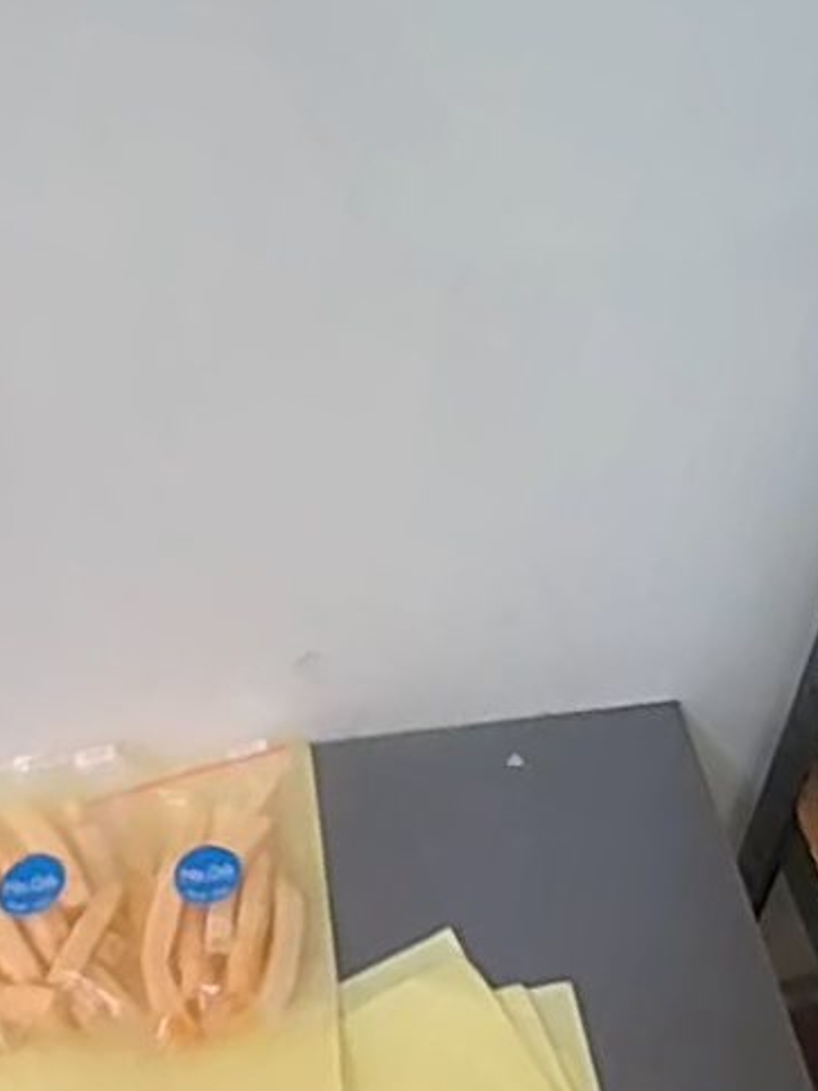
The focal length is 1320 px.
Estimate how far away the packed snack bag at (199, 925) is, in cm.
59.4
